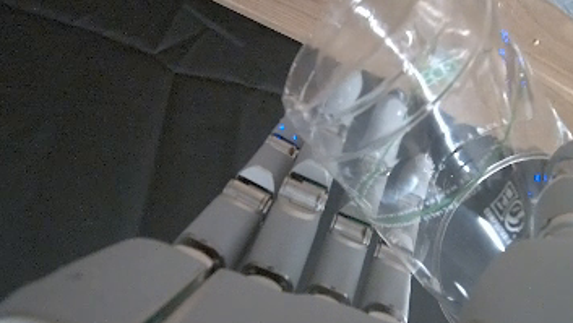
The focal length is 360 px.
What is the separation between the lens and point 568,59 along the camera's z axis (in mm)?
474

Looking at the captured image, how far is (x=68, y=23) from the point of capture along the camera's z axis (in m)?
0.543

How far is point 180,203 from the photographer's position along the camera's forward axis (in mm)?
503

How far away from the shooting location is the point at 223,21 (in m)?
0.592

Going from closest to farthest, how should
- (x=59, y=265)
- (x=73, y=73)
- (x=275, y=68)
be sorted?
1. (x=59, y=265)
2. (x=73, y=73)
3. (x=275, y=68)

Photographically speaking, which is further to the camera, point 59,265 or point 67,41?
point 67,41

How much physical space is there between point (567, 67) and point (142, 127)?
60.9 cm

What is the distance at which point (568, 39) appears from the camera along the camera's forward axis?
0.448 meters

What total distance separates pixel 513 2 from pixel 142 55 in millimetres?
488

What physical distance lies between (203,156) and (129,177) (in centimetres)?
8.9

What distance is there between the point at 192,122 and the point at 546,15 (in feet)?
1.599

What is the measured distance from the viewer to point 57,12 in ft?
1.786

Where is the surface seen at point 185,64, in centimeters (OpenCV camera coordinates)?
(-12.9, -12.0, 56.4)

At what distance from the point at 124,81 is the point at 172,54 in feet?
0.236

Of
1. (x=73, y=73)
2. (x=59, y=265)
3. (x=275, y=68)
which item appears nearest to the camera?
(x=59, y=265)

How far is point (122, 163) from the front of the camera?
504mm

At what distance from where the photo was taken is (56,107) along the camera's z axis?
0.508 meters

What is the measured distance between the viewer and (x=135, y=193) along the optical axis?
49.6 cm

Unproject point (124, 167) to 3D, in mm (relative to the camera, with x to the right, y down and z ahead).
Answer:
(-190, 12, 502)

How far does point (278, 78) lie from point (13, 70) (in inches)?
12.04

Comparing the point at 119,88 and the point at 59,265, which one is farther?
the point at 119,88

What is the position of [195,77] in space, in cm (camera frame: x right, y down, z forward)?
(-11.7, -10.4, 56.1)

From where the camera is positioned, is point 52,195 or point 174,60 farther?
point 174,60
